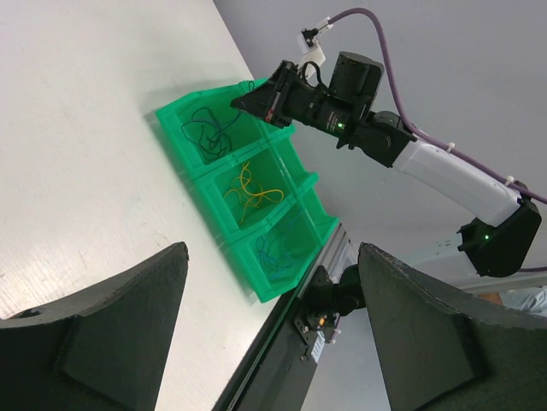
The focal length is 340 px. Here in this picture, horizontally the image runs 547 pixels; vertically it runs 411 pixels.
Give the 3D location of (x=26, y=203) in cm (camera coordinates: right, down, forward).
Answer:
(-27.2, -0.8, 36.2)

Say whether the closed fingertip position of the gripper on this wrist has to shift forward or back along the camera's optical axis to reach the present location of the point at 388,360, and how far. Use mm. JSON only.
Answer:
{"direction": "back", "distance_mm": 38}

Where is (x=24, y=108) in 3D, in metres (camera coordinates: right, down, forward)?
(-0.295, -0.120, 0.389)

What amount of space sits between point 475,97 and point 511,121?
0.09 meters

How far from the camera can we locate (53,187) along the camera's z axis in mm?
390

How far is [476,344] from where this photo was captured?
0.205 feet

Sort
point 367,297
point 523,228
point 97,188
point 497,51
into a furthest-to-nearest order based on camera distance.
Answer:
1. point 497,51
2. point 523,228
3. point 97,188
4. point 367,297

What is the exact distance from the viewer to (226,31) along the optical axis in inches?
31.71

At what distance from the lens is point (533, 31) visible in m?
0.64

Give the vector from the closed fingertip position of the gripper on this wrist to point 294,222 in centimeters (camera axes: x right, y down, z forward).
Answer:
(4.1, 0.6, 54.4)

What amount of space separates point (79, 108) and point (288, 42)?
556 mm

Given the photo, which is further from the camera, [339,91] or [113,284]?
[339,91]

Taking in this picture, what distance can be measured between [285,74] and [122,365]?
0.50 m

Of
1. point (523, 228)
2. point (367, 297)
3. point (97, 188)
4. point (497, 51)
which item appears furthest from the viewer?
point (497, 51)

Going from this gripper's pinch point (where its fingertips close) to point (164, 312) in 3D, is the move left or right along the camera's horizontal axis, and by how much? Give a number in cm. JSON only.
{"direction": "left", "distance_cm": 3.8}

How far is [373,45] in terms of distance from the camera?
0.76m

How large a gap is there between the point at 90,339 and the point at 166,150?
20.02 inches

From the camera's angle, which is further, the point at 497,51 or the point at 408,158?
the point at 497,51

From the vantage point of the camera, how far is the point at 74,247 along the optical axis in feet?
1.28

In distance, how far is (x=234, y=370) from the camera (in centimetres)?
52.4

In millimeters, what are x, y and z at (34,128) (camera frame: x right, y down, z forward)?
(-285, -97, 392)

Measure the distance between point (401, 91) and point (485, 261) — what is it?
1.455ft

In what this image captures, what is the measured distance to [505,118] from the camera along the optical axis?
2.338 ft

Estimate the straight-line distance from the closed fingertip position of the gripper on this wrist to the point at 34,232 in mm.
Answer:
336

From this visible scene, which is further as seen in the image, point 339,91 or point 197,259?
point 197,259

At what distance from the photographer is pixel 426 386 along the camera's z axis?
0.274 feet

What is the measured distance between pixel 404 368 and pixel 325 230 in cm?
65.4
